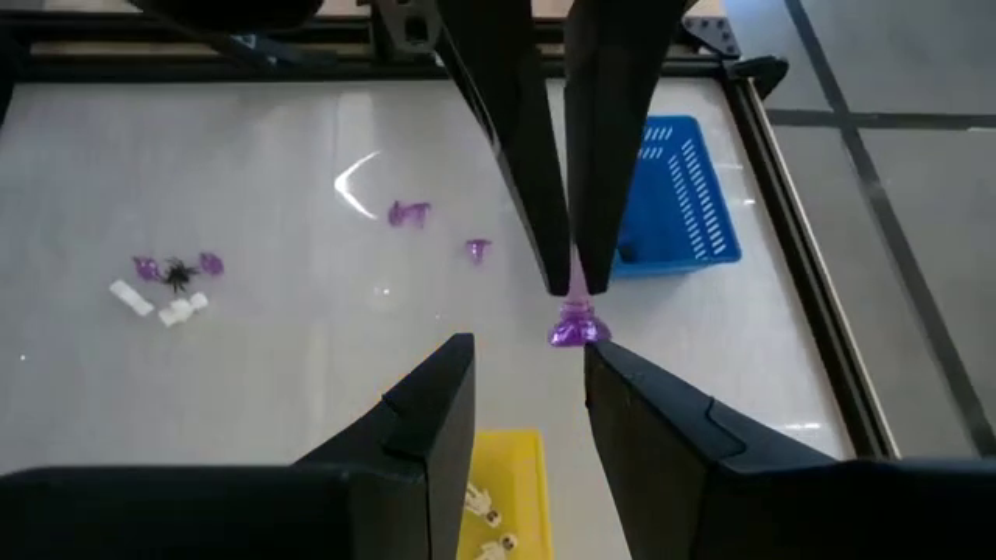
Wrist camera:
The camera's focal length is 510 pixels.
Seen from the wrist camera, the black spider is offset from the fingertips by 273 mm left.
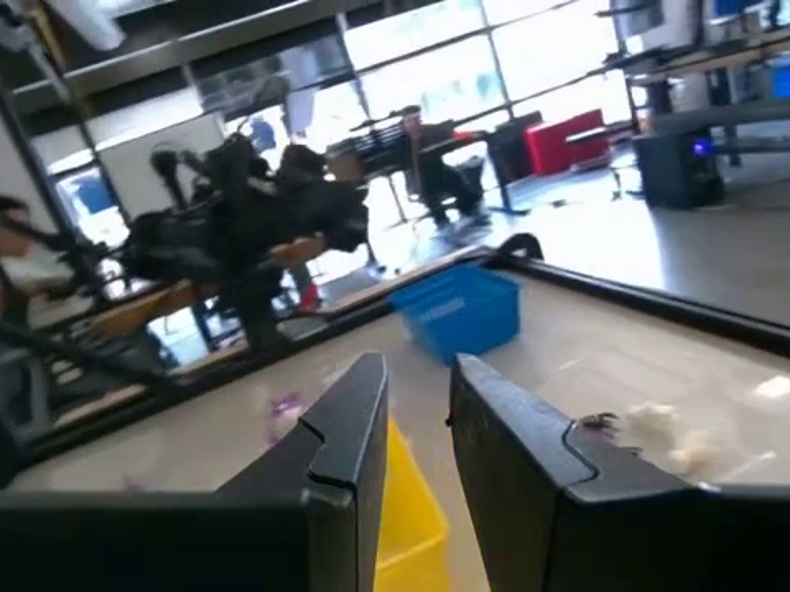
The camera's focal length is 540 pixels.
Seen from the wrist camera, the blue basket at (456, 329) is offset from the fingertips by 68 mm right.
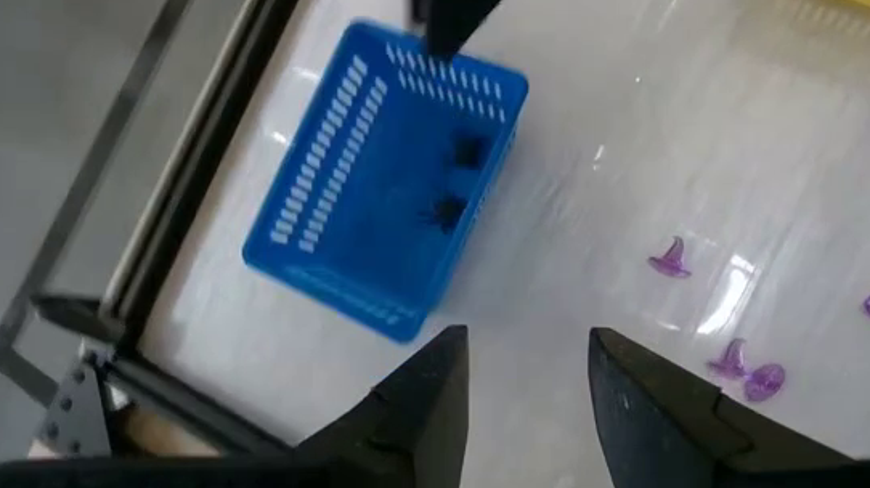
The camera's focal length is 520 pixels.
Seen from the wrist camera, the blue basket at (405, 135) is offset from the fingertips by 61 mm left.
